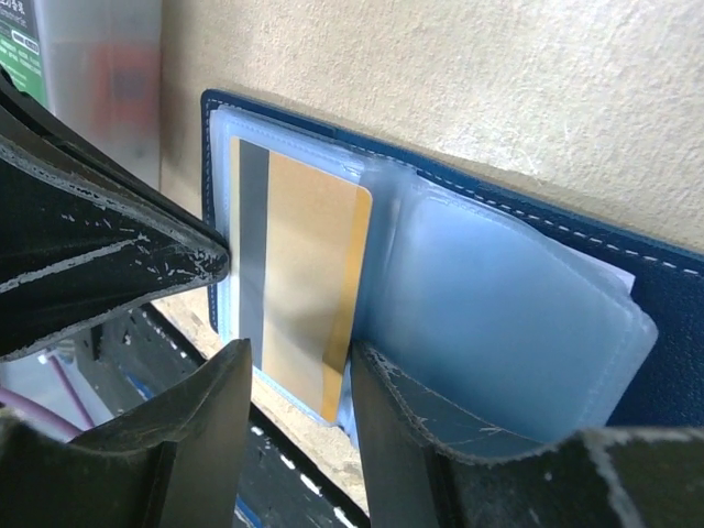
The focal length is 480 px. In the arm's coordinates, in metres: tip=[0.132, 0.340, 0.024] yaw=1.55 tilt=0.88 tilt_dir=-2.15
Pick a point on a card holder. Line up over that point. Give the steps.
Card holder: pixel (696, 294)
Where the gripper would land: (315, 347)
Gap right in the picture ≈ 0.086 m
Gap up in the picture ≈ 0.044 m
Picture right, in the arm's axes = (cos(yaw), sin(yaw)) = (cos(1.55), sin(1.55)) = (0.021, 1.000)
Picture up, in the arm's axes = (-sin(yaw), cos(yaw)) = (-1.000, 0.021)
Move = gap right × picture right + gap up × picture up = 0.086 × (0.021, 1.000) + 0.044 × (-1.000, 0.021) = (-0.042, 0.087) m
Target = tip + move = (0.132, 0.340) + (-0.042, 0.087) = (0.090, 0.427) m
Length of the move = √((-0.042)² + 0.087²) = 0.097 m
Lined up already (within 0.02 m)? 0.097 ≥ 0.02, so no
